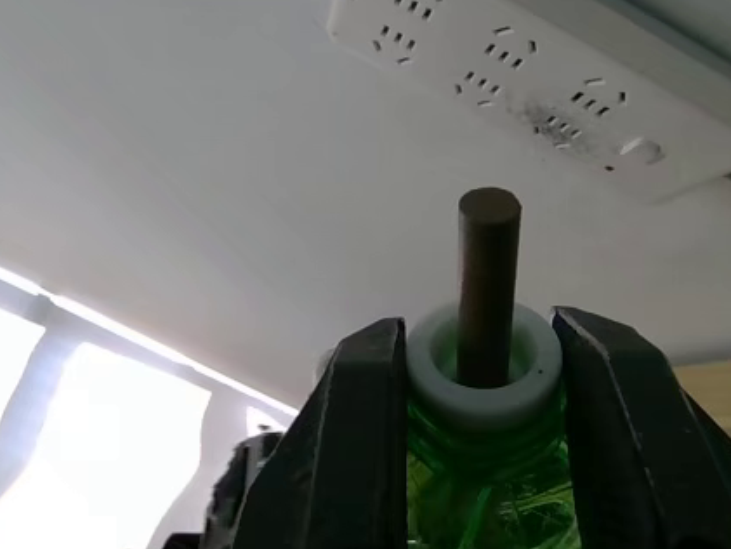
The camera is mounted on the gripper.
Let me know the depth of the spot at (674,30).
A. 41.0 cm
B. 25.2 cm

B

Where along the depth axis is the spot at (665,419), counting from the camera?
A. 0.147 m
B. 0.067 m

B

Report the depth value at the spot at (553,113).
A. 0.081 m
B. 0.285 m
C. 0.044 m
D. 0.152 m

B

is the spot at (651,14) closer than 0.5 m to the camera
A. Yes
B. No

A

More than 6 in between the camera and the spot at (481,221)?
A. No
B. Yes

A

